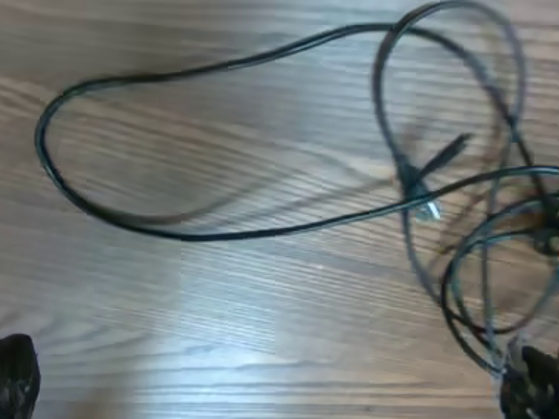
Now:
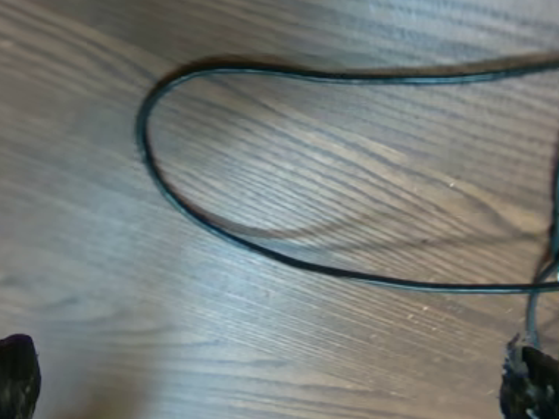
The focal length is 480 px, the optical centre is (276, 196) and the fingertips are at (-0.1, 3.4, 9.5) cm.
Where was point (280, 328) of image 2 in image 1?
[199, 310]
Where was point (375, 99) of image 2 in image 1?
[216, 88]
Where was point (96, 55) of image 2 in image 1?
out of view
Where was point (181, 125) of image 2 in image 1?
[73, 138]
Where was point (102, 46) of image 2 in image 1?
[1, 86]
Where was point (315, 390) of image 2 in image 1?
[249, 370]
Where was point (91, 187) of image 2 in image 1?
[11, 204]
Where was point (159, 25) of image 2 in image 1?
[40, 63]
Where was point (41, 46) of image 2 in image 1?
out of view
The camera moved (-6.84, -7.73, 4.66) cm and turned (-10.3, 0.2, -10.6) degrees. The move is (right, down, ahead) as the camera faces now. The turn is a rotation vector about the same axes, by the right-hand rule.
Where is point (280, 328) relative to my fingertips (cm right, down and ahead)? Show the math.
In image 1: (199, 310)
Lens distortion: small
Without the rotation = (199, 310) rotated by (10.3, -0.2, 10.6) degrees = (188, 206)
Disparity in y = 206 - 328 = -122 px
Pixels from centre = 206 - 196 = 10 px
Depth = (focal length * move down - pixels from centre * move ahead) / disparity = (480 * (-7.73) - 10 * 4.66) / (-122) = (-3710.4 - 46.6) / (-122) = -3757 / (-122) = 30.8 cm
Right of the camera = (x - centre x) * depth / focal length = (280 - 276) * 30.8 / 480 = 0.3 cm
Down from the camera = (y - centre y) * depth / focal length = (328 - 196) * 30.8 / 480 = 8.5 cm
From the fingertips = (right, down, depth) - fingertips = (0.3, 8.5, 30.8) - (-0.1, 3.4, 9.5) = (0.4, 5.1, 21.3) cm
Between the fingers? no
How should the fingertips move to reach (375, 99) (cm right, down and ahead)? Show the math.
In image 1: (216, 88)
Lens distortion: small
Without the rotation = (216, 88) rotated by (10.3, -0.2, 10.6) degrees = (241, -17)
Disparity in x = 241 - 375 = -134 px
Pixels from centre = 241 - 276 = -35 px
Depth = (focal length * move right - pixels from centre * move ahead) / disparity = (480 * (-6.84) - (-35) * 4.66) / (-134) = (-3283.2 - (-163.1)) / (-134) = -3120.1 / (-134) = 23.3 cm
Right of the camera = (x - centre x) * depth / focal length = (375 - 276) * 23.3 / 480 = 4.8 cm
Down from the camera = (y - centre y) * depth / focal length = (99 - 196) * 23.3 / 480 = -4.7 cm
From the fingertips = (right, down, depth) - fingertips = (4.8, -4.7, 23.3) - (-0.1, 3.4, 9.5) = (4.9, -8.1, 13.8) cm
Between the fingers? no
